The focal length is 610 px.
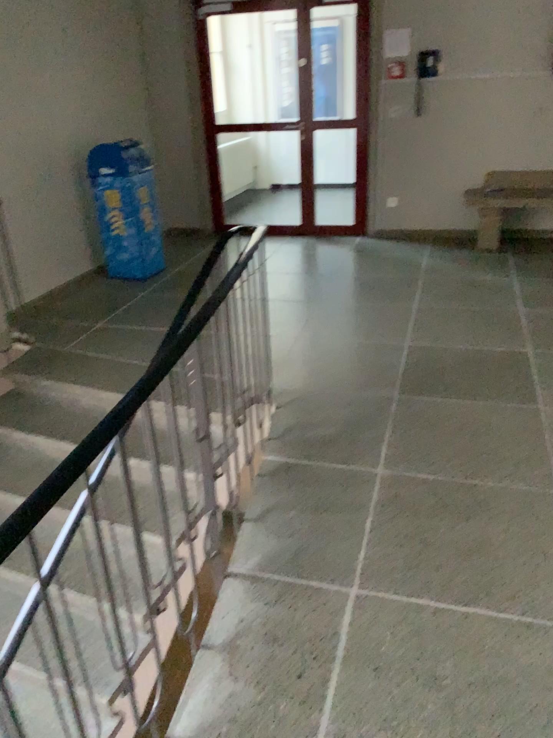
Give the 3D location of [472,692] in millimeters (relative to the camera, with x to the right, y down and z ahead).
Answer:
(529, 887, 1642)

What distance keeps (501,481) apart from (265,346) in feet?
4.67

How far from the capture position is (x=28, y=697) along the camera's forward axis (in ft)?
8.64

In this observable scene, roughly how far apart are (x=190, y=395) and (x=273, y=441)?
44cm

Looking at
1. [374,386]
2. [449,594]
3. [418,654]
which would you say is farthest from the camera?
[374,386]

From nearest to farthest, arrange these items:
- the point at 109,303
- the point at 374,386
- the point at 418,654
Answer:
1. the point at 418,654
2. the point at 374,386
3. the point at 109,303

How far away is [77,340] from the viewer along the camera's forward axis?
407 centimetres

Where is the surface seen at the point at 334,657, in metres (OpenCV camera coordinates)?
(0.17, 0.85, 1.76)

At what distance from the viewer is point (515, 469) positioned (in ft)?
8.27

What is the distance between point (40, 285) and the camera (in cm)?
473

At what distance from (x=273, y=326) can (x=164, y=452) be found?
1465 mm

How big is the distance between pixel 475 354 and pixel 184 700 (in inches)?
99.0

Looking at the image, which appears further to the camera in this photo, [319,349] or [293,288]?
[293,288]

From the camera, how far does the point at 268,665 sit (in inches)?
68.7

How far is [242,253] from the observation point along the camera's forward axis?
285 cm

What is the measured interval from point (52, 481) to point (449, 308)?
12.2ft

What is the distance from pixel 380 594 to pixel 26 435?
236 cm

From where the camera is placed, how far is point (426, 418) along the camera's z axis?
2930 mm

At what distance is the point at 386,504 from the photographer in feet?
7.80

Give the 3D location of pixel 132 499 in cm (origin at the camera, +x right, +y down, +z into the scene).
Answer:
(-68, 65, 290)

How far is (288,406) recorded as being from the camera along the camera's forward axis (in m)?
3.12

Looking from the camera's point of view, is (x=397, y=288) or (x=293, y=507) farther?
(x=397, y=288)

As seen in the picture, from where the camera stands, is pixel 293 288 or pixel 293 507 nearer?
pixel 293 507
